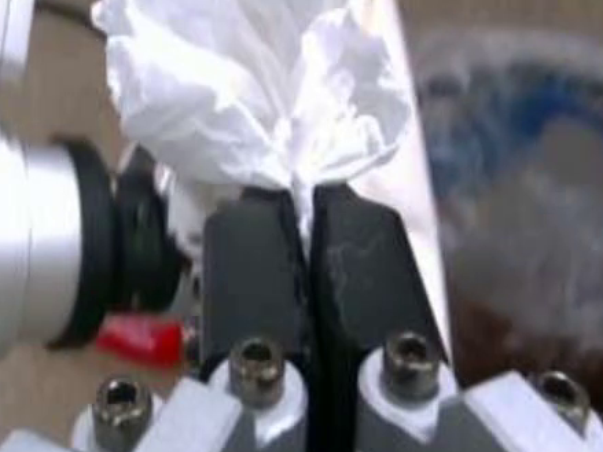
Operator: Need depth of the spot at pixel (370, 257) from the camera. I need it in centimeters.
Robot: About 11.4 cm
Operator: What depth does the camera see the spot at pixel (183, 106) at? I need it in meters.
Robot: About 0.129 m
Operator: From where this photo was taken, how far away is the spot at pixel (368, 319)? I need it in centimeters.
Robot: About 10.4 cm
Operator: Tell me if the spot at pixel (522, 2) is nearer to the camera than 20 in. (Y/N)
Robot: N
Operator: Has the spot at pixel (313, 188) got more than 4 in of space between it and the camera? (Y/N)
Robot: Y
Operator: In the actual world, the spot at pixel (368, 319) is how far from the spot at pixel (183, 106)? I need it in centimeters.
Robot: About 5.0 cm
